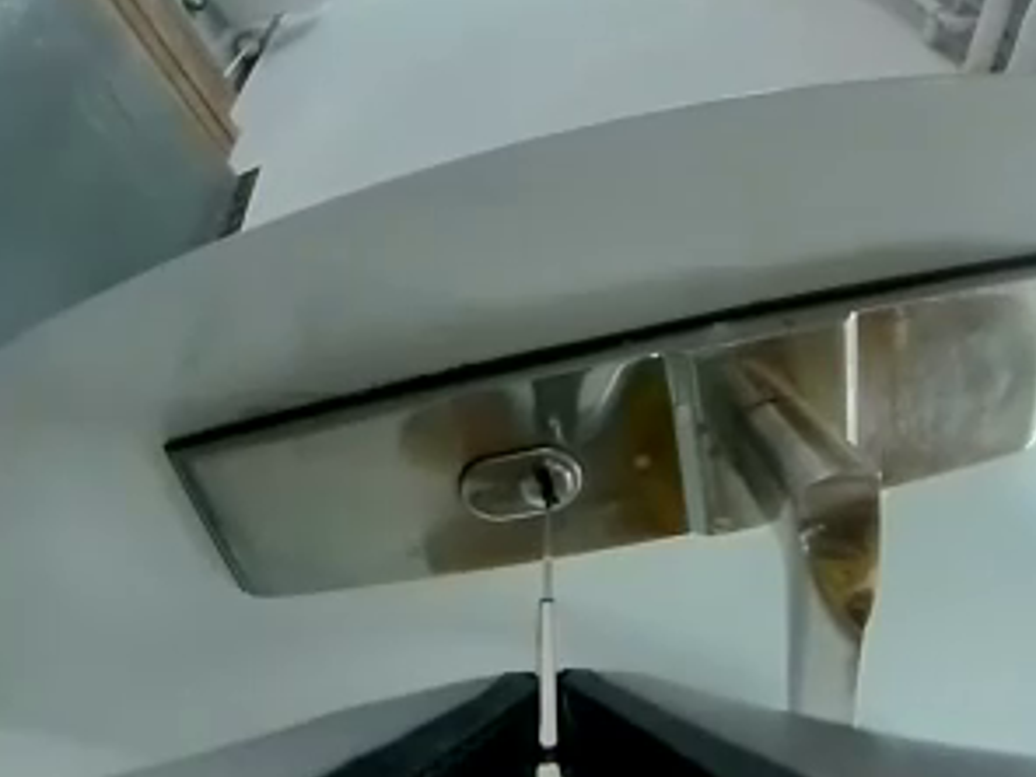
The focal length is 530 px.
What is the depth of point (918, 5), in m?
1.261
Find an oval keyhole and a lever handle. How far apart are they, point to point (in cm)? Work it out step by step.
Oval keyhole: at (519, 481), depth ≈ 15.2 cm
Lever handle: at (817, 498), depth ≈ 10.4 cm
Difference across the image ≈ 6.4 cm
Depth difference = 15.2 − 10.4 = 4.8 cm
Straight-line distance = √(difference across the image² + depth difference²) = √(6.4² + 4.8²) = 8.0 cm
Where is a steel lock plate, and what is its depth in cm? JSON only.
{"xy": [628, 449], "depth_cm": 14.7}
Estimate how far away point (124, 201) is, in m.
1.024
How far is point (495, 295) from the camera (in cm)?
13.8
